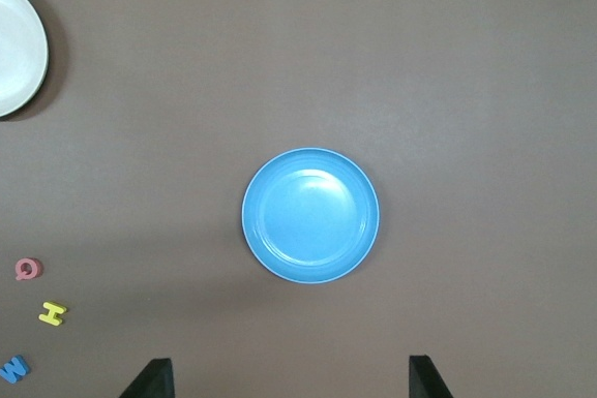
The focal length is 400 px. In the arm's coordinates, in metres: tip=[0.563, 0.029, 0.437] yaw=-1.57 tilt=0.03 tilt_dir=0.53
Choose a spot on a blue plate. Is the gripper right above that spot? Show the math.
Blue plate: pixel (309, 216)
Going straight down, the gripper lands at: (312, 229)
Error right in the picture ~ -0.004 m
Error up in the picture ~ 0.020 m
Picture right, in the arm's axes = (cos(yaw), sin(yaw)) = (cos(-1.57), sin(-1.57)) = (0.001, -1.000)
Picture up, in the arm's axes = (-sin(yaw), cos(yaw)) = (1.000, 0.001)
Move = error right * picture right + error up * picture up = -0.004 * (0.001, -1.000) + 0.020 * (1.000, 0.001) = (0.020, 0.004) m
New position = tip + move = (0.563, 0.029) + (0.020, 0.004) = (0.583, 0.033) m
Distance to move = sqrt(0.020**2 + 0.004**2) = 0.02040 m
Lined up (within 0.02 m)? 0.02040 >= 0.02, so no
